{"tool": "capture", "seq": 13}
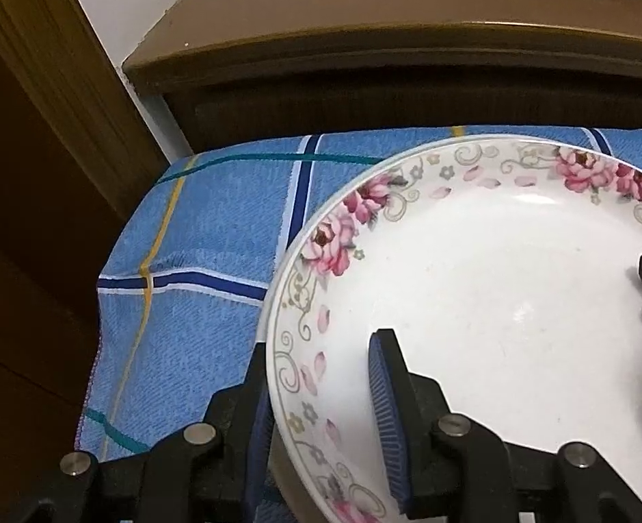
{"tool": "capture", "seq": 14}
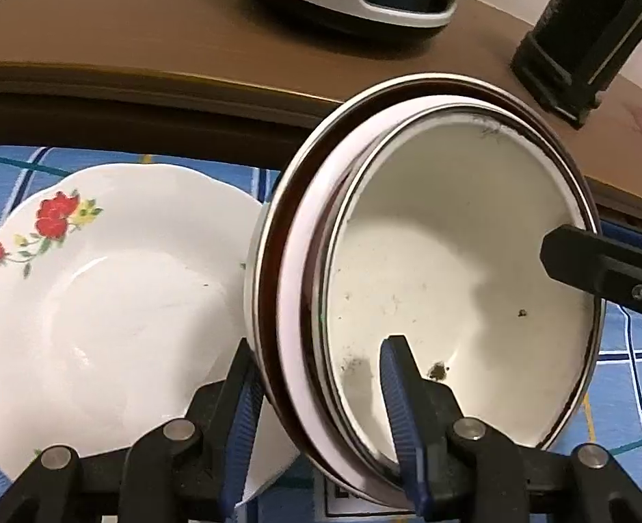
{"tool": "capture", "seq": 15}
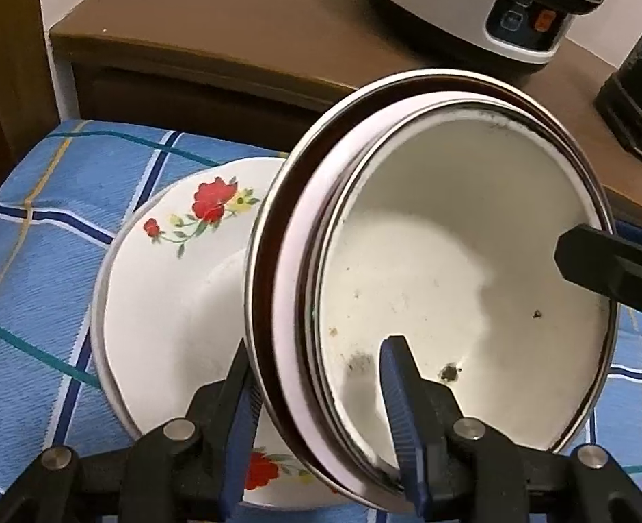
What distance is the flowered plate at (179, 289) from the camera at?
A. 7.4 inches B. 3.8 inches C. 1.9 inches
A.
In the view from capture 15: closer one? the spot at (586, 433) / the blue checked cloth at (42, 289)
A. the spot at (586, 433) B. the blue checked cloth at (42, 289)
B.
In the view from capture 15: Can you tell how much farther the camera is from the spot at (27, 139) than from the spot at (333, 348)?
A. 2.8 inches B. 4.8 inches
B.
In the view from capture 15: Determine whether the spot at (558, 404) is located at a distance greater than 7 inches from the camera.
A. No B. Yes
A.
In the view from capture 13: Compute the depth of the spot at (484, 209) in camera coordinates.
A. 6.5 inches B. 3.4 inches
A.
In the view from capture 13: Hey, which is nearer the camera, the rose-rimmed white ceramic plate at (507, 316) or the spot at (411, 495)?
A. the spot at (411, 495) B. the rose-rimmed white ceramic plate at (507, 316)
A.
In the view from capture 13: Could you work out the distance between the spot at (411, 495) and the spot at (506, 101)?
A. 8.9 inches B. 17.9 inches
A.
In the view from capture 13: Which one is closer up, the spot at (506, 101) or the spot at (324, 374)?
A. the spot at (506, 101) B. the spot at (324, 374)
B.
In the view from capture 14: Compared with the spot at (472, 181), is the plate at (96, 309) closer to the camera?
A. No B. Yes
A.
